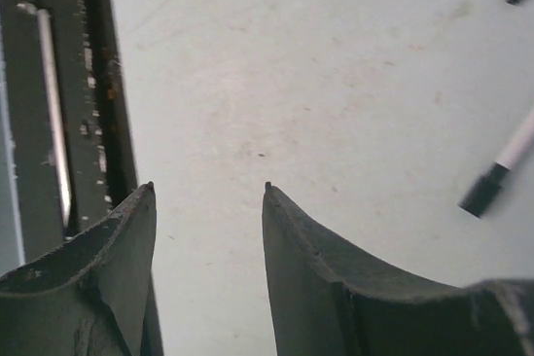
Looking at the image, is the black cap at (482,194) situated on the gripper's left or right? right
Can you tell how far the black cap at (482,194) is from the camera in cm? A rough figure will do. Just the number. 25
